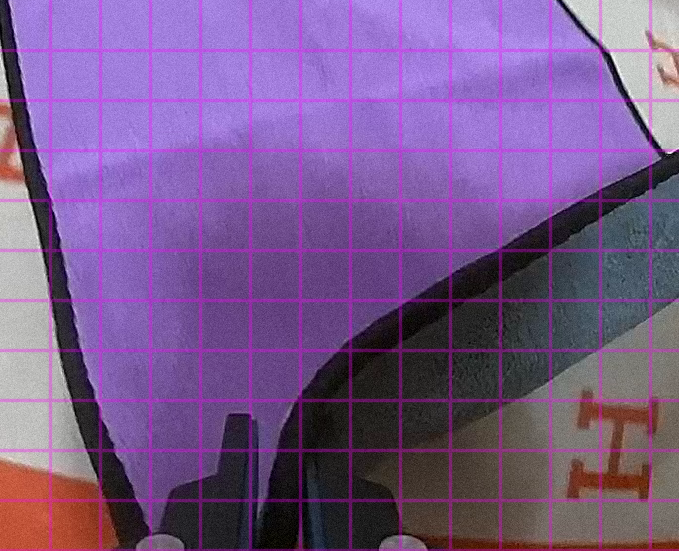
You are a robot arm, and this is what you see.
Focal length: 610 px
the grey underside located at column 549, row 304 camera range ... 153 mm
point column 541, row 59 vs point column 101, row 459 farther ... point column 541, row 59
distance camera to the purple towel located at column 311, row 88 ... 243 mm
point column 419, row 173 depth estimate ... 242 mm
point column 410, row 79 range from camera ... 257 mm
